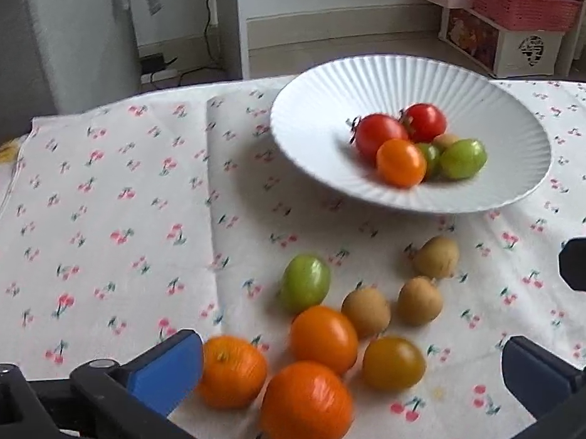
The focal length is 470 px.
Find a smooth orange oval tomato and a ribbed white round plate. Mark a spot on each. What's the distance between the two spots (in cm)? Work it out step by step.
Smooth orange oval tomato: at (400, 161), depth ≈ 30.5 cm
Ribbed white round plate: at (309, 113), depth ≈ 35.5 cm
Offset in the image plane ≈ 7.9 cm
Depth offset = 35.5 - 30.5 = 5.0 cm
Distance = sqrt(offset in the image plane^2 + depth offset^2) = sqrt(7.9^2 + 5.0^2) = 9.3 cm
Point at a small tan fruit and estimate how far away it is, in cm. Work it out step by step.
Pixel: (421, 303)
Edge pixels: (401, 319), (435, 285)
Apparent size = sqrt((435 - 401)^2 + (319 - 285)^2) = 48 px
Physical size ≈ 2.7 cm
Depth = focal length * physical size / apparent size = 470 * 2.7 / 48 = 26.4 cm
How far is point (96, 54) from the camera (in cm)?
54.3
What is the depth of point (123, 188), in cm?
33.0
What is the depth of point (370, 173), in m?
0.327
